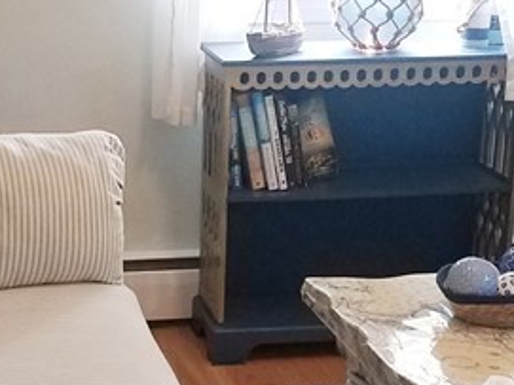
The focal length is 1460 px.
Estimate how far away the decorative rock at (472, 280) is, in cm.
256.5
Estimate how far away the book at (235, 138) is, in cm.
351.8
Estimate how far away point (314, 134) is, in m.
3.466
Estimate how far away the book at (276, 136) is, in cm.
350.2
